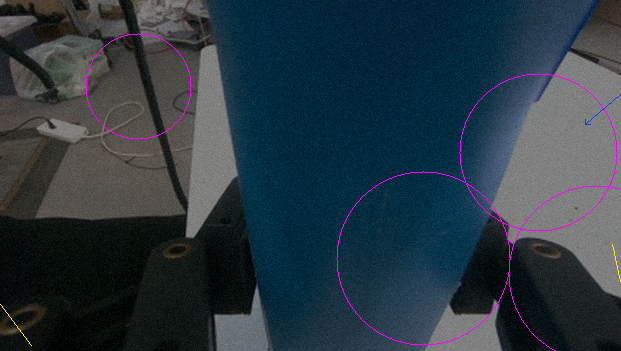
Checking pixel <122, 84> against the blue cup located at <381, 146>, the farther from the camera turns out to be pixel <122, 84>.
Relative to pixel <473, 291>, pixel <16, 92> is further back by 6.7ft.
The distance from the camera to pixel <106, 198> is 4.4ft.
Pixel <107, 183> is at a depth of 4.7ft.
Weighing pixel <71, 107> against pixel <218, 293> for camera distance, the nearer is pixel <218, 293>.
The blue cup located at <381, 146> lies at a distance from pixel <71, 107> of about 8.2ft.
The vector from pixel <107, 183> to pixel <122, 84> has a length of 3.5ft.
